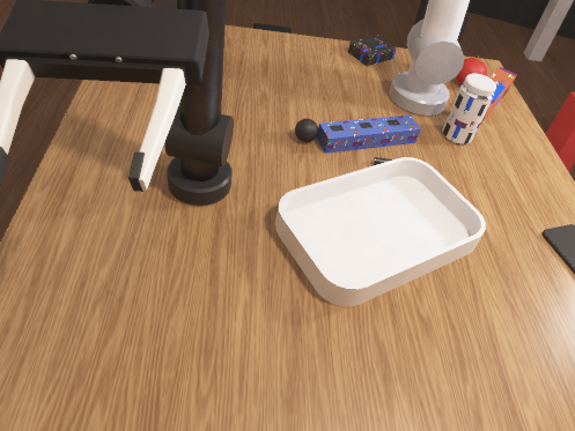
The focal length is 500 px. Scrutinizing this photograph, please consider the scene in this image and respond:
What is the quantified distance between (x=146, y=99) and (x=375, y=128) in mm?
429

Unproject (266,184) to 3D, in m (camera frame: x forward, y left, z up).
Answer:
(0.830, 0.034, 0.052)

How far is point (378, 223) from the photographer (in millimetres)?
797

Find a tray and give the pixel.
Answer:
(376, 229)

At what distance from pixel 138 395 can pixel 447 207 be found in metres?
0.553

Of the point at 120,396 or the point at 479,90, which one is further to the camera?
the point at 479,90

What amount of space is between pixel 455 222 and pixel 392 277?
20.4cm

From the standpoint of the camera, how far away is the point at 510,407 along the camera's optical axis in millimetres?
613

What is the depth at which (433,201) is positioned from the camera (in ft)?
2.787

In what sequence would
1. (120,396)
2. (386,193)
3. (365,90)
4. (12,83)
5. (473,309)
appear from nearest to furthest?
1. (12,83)
2. (120,396)
3. (473,309)
4. (386,193)
5. (365,90)

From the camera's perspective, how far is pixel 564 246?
2.648 feet

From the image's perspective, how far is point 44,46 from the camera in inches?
15.44

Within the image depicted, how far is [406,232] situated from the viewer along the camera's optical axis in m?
0.790

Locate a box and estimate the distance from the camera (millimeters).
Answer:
(371, 50), 1143 millimeters

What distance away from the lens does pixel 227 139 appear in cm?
72.9

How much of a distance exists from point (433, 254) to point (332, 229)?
6.14 inches

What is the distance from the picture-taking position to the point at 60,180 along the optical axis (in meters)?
0.778

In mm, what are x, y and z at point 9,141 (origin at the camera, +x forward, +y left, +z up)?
(367, 196, 53)

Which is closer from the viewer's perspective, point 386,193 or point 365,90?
point 386,193
